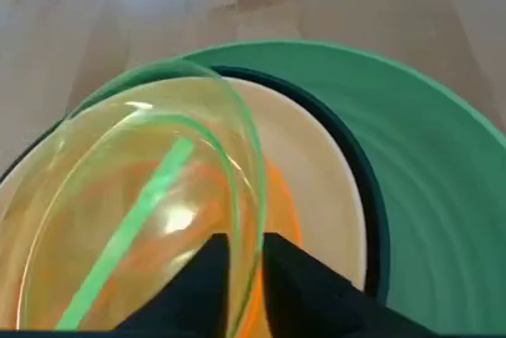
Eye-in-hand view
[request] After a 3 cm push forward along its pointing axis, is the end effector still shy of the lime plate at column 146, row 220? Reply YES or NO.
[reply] YES
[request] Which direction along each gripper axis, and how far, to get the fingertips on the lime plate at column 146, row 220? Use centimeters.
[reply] left: 3.7 cm; down: 2.5 cm; forward: 7.0 cm
